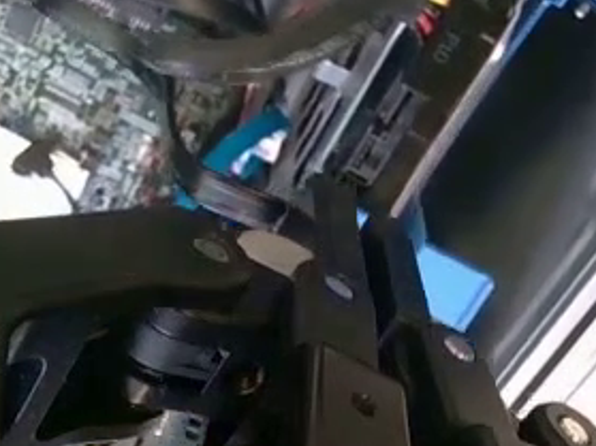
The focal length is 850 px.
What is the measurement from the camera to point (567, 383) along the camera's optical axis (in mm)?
403

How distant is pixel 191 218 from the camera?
117 millimetres

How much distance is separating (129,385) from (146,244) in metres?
0.018

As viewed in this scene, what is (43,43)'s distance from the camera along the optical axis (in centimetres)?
33.4

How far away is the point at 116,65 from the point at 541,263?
18.7 cm

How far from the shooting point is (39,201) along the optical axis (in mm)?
354

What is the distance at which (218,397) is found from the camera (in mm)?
113

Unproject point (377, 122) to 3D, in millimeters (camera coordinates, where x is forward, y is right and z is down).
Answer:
(205, 19, -24)

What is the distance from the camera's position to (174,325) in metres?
0.106

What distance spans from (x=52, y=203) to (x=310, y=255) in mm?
247

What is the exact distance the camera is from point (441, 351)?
125mm

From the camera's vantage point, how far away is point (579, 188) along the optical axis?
0.769ft

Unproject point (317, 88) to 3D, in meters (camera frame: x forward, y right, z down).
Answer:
(0.254, 0.006, -0.040)

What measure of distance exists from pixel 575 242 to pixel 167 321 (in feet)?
0.478

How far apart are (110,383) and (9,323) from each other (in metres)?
0.027

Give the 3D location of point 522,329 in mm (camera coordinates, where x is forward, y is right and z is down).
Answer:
(222, 59, 28)

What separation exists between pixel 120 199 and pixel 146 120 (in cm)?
3.7

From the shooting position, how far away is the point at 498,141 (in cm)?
30.1
